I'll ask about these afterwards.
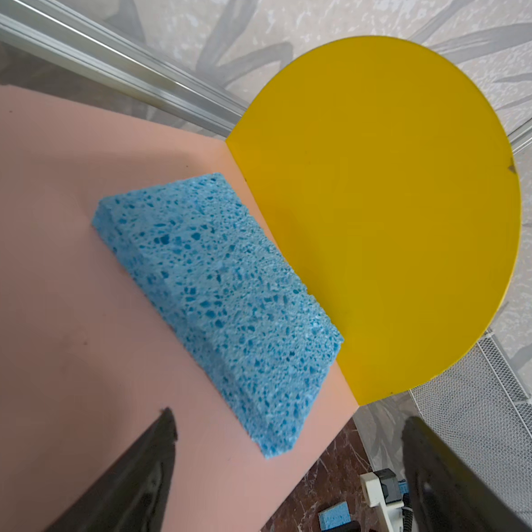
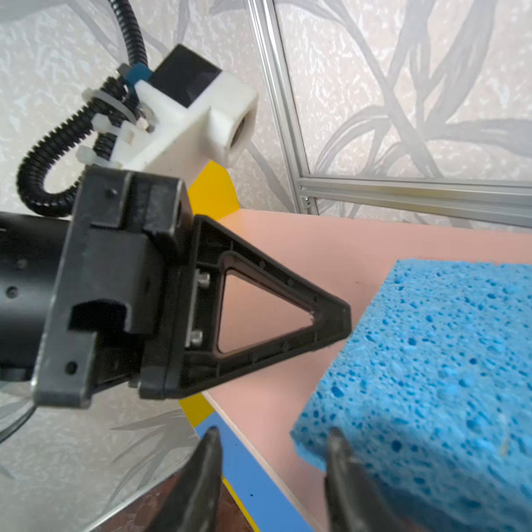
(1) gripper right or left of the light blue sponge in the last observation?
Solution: left
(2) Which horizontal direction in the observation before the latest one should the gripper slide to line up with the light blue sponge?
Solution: left
